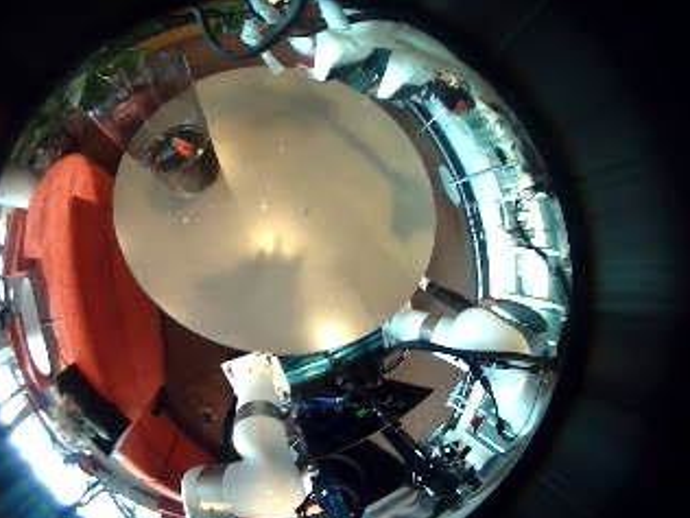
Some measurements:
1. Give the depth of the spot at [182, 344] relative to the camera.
0.566 metres
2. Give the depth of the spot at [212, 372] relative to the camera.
0.637 metres
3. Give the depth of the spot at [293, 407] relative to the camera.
0.342 metres
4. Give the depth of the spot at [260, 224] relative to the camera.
0.277 metres
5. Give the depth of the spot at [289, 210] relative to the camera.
0.308 metres
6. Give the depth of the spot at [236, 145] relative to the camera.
0.266 metres
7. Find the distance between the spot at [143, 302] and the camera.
0.387 metres
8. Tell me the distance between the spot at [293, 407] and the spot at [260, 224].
0.507 metres
